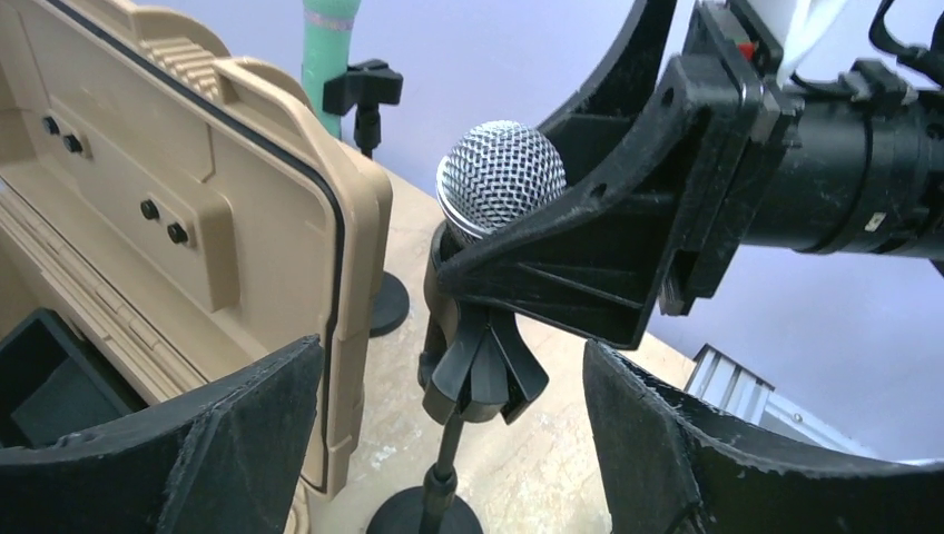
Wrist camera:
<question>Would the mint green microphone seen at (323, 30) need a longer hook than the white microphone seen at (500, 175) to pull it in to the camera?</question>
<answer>yes</answer>
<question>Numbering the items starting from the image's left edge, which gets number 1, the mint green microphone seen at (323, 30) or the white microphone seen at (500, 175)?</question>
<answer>the mint green microphone</answer>
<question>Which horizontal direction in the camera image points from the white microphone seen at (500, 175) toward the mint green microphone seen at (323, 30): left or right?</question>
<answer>left</answer>
